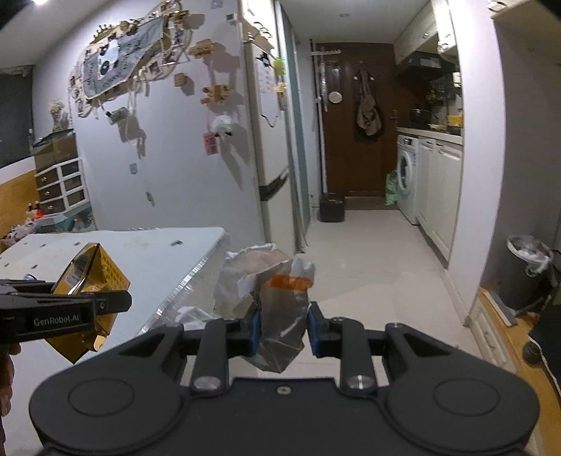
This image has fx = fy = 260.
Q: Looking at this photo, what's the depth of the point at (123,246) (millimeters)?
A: It's roughly 574 millimeters from the lens.
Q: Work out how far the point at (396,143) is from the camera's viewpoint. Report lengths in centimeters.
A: It's about 278.0 centimeters away.
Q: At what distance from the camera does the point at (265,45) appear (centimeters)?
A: The camera is 101.3 centimeters from the point at (265,45).
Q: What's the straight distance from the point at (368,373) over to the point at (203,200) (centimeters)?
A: Around 122.3 centimeters.
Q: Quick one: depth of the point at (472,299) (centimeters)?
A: It's roughly 109.6 centimeters from the lens.
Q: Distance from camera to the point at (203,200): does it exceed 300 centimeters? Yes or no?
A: No.
